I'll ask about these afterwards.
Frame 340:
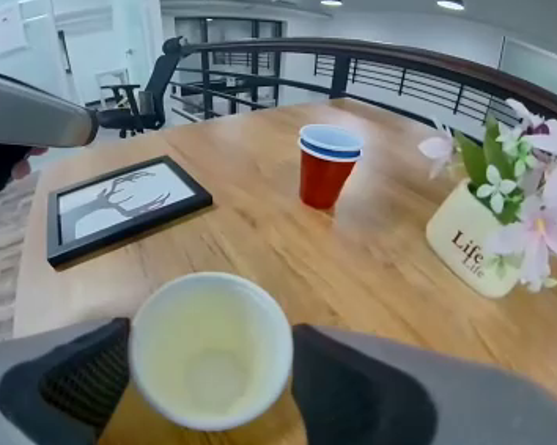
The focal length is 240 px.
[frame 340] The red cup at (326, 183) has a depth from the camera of 29.0 cm.
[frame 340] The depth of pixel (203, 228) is 26.5 cm.
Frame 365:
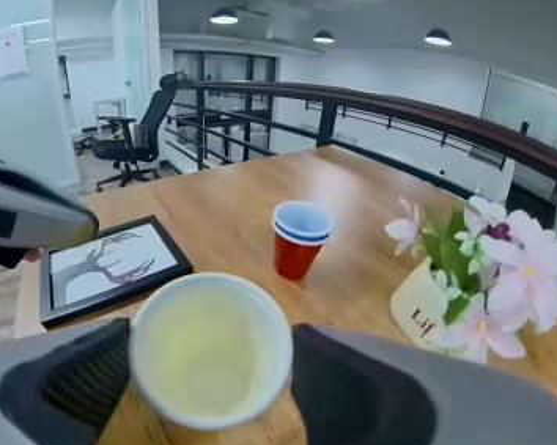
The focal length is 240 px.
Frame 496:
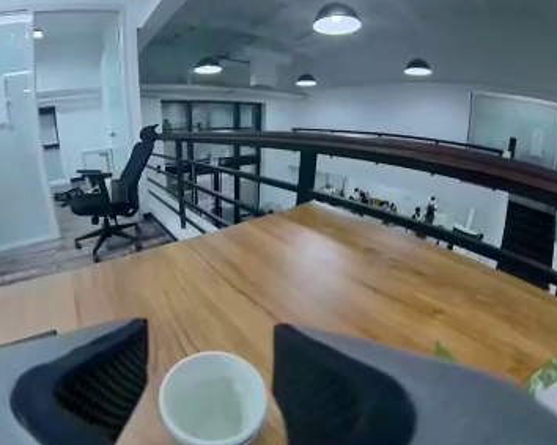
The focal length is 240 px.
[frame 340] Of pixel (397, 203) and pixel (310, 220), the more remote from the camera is pixel (397, 203).
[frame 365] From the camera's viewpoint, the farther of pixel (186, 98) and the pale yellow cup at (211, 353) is pixel (186, 98).
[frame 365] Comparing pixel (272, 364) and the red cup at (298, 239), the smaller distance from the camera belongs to pixel (272, 364).
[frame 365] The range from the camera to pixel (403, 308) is 29.5 cm.
